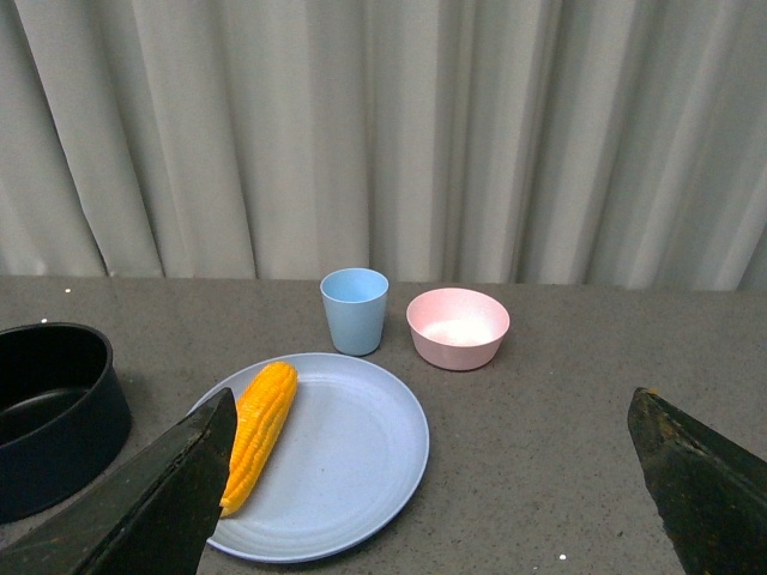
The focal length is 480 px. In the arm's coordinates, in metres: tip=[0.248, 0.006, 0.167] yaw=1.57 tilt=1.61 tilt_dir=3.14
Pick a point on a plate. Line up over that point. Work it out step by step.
Plate: at (344, 467)
Spot straight below the gripper: below the image
Gap right in the image: about -0.048 m
Gap up in the image: about 0.221 m
Image right, in the arm's axes = (cos(yaw), sin(yaw)) = (cos(1.57), sin(1.57)) = (0.001, 1.000)
Image up, in the arm's axes = (-sin(yaw), cos(yaw)) = (-1.000, 0.001)
Move = gap right * image right + gap up * image up = -0.048 * (0.001, 1.000) + 0.221 * (-1.000, 0.001) = (-0.221, -0.048) m
New position = tip + move = (0.248, 0.006) + (-0.221, -0.048) = (0.027, -0.042) m
Distance to move = sqrt((-0.221)^2 + (-0.048)^2) = 0.226 m
Lined up before the move (within 0.02 m)? 0.226 >= 0.02, so no
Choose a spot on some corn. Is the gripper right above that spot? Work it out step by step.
Corn: at (265, 404)
Spot straight below the gripper: below the image
Gap right in the image: about -0.118 m
Gap up in the image: about 0.252 m
Image right, in the arm's axes = (cos(yaw), sin(yaw)) = (cos(1.57), sin(1.57)) = (0.001, 1.000)
Image up, in the arm's axes = (-sin(yaw), cos(yaw)) = (-1.000, 0.001)
Move = gap right * image right + gap up * image up = -0.118 * (0.001, 1.000) + 0.252 * (-1.000, 0.001) = (-0.252, -0.118) m
New position = tip + move = (0.248, 0.006) + (-0.252, -0.118) = (-0.004, -0.112) m
Distance to move = sqrt((-0.252)^2 + (-0.118)^2) = 0.278 m
Lined up (within 0.02 m)? 0.278 >= 0.02, so no
